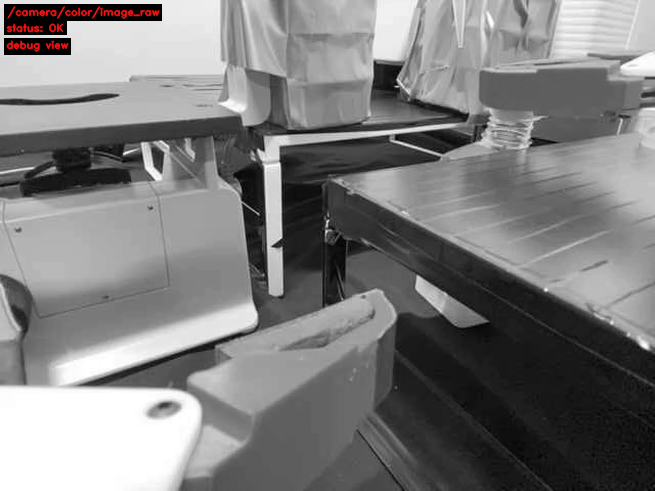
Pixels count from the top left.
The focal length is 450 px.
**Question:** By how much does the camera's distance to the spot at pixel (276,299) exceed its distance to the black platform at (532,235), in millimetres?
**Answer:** Approximately 232 mm.

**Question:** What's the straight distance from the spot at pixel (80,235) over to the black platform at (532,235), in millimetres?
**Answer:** Straight line: 276 mm.

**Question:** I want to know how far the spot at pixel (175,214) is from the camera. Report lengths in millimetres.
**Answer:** About 326 mm.

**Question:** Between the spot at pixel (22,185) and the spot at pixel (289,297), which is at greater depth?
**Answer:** That's the spot at pixel (289,297).

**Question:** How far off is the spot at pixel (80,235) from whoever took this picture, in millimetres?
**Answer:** I'd say 302 mm.

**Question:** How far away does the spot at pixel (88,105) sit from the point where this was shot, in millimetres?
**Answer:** Around 302 mm.

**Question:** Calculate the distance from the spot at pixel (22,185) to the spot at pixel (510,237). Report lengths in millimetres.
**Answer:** It comes to 321 mm.

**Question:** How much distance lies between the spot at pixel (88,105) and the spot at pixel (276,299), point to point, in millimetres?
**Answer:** It comes to 222 mm.

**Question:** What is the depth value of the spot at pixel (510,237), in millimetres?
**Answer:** About 195 mm from the camera.

